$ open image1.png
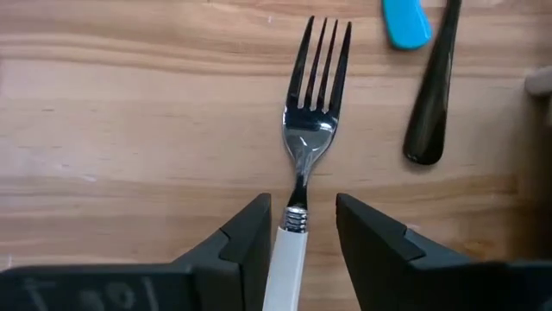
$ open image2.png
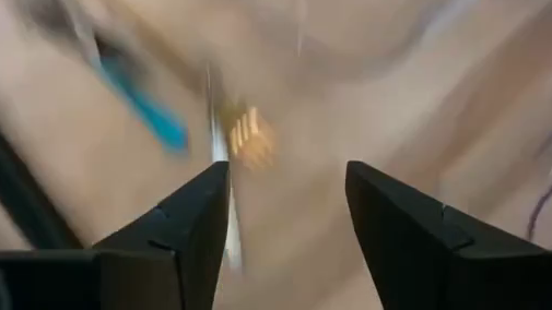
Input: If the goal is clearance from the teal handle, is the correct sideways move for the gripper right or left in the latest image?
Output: right
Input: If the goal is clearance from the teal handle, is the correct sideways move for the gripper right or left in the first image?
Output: left
